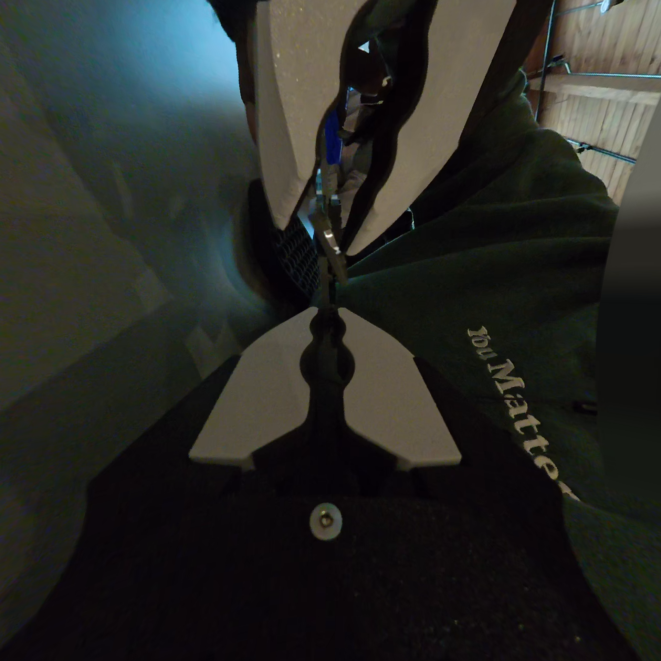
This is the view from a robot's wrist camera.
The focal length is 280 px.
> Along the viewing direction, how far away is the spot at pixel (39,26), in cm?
The spot at pixel (39,26) sits about 11.6 cm away.
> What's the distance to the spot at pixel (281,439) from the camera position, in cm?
It's about 6.7 cm away.
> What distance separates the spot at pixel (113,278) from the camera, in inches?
I'd estimate 5.0 in.
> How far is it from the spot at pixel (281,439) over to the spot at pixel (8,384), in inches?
~3.6 in
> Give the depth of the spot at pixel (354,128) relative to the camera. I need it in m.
The depth is 0.420 m.
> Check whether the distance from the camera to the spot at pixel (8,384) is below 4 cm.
nope
